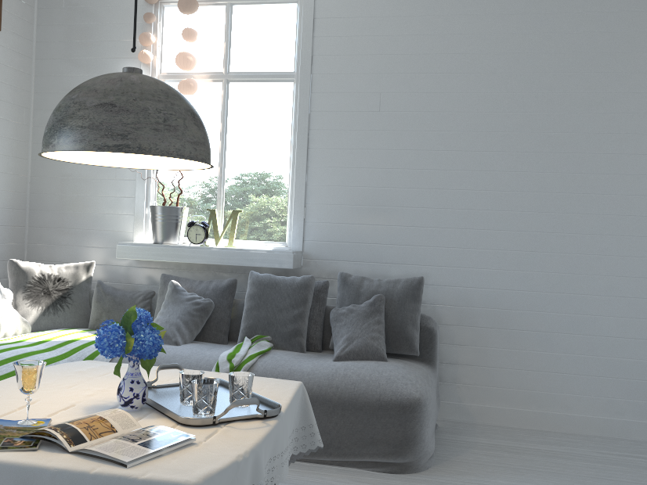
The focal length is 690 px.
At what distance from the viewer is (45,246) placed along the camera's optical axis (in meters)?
6.05

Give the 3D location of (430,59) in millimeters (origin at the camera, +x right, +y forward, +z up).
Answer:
(821, 5366, 1412)

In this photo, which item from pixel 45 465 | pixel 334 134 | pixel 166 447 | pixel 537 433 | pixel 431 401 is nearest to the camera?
pixel 45 465

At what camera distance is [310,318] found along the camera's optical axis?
5031mm

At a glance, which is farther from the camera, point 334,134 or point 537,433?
point 334,134

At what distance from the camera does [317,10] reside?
5.55 meters

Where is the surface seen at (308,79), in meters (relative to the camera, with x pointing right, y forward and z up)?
(-0.12, 5.55, 1.30)

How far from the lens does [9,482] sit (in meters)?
1.81

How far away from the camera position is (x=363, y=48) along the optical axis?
5.47 meters

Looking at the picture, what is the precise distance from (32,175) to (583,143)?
4576 millimetres

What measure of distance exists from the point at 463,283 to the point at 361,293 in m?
0.86

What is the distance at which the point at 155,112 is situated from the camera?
7.34ft

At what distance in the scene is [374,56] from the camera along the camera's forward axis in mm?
5455

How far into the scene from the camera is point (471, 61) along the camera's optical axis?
17.4ft

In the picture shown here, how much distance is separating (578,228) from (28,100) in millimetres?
4680

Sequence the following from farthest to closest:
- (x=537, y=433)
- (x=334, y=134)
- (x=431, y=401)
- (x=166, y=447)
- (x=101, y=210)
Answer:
(x=101, y=210) → (x=334, y=134) → (x=537, y=433) → (x=431, y=401) → (x=166, y=447)

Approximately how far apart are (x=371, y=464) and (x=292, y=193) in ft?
7.74

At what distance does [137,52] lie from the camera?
231 inches

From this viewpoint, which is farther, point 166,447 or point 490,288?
point 490,288

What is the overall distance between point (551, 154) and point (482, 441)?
2.15 m

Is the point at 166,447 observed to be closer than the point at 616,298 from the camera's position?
Yes

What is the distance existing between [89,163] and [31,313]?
296 cm

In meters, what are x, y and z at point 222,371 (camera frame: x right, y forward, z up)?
(-0.62, 4.27, -0.80)
